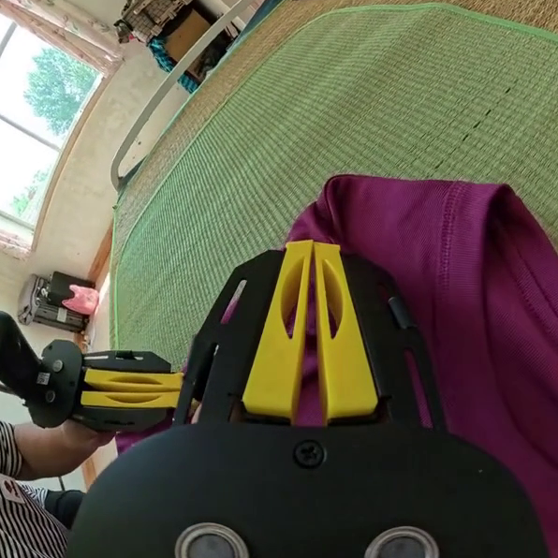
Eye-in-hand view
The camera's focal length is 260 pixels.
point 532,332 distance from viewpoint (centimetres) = 8.8
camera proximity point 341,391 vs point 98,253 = point 341,391
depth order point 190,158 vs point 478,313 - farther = point 190,158
